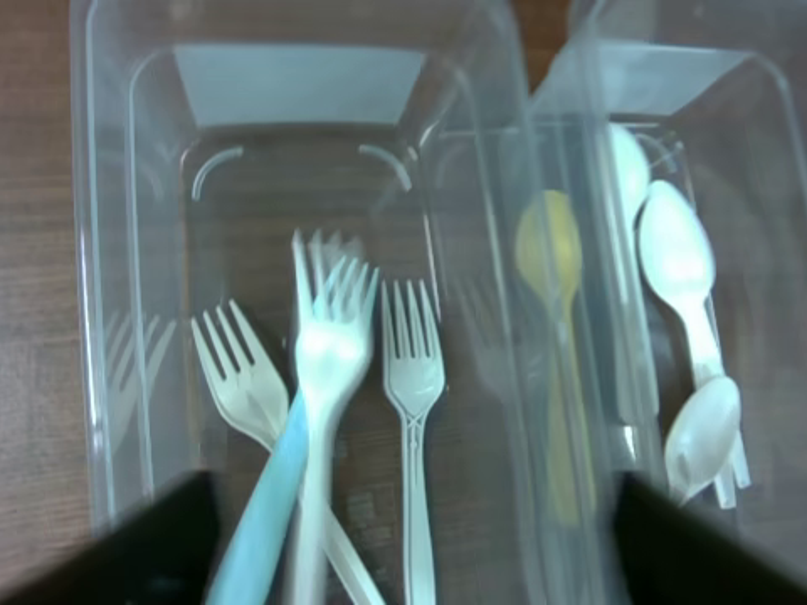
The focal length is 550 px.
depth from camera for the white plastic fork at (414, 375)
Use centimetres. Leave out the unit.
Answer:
25.6
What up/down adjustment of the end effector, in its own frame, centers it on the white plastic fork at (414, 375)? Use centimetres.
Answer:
down 7.0
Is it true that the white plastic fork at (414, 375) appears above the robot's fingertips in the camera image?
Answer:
Yes.
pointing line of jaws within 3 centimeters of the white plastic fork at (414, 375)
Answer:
No.
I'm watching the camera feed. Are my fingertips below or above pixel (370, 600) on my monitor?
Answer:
Above.
